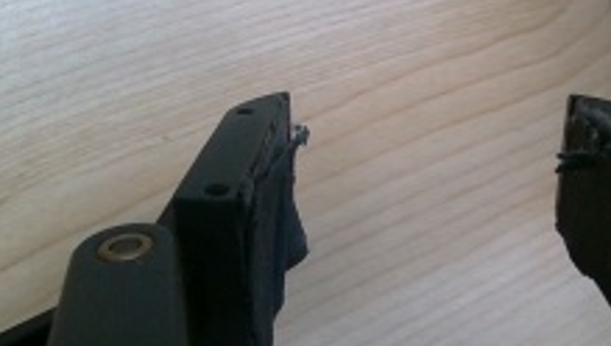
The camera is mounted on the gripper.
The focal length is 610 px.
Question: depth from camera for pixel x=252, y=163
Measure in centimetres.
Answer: 8.4

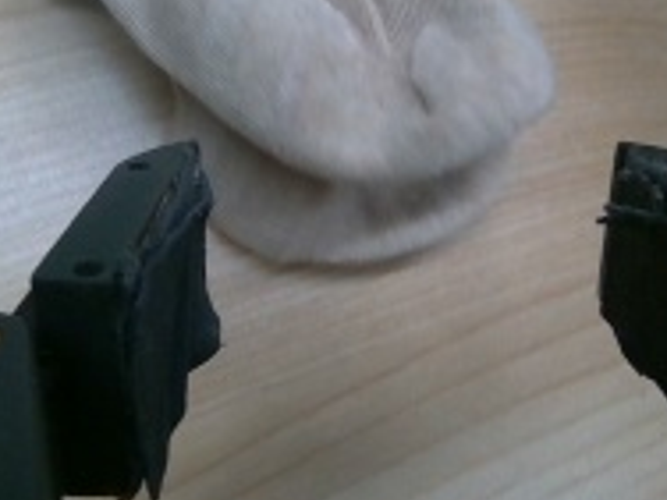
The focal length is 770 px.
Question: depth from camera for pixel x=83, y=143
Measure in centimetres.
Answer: 15.2

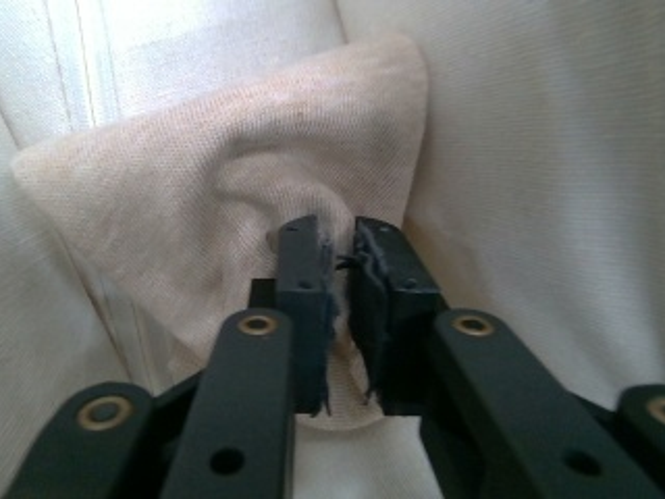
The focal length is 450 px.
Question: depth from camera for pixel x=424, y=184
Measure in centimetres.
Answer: 10.6

